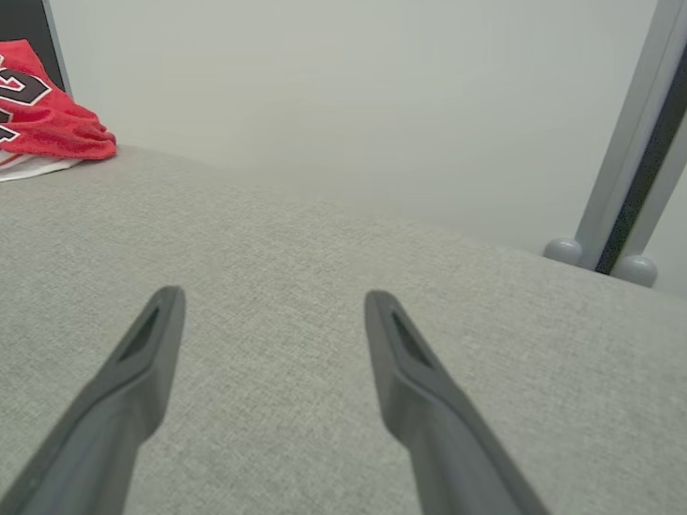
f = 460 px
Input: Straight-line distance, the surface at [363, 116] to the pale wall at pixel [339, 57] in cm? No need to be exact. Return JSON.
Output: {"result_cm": 8}
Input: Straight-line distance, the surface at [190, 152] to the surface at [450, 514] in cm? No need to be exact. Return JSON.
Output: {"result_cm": 88}
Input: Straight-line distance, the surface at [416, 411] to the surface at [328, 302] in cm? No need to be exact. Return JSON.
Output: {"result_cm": 17}
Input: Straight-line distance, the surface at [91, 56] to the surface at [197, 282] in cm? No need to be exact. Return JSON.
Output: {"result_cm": 86}
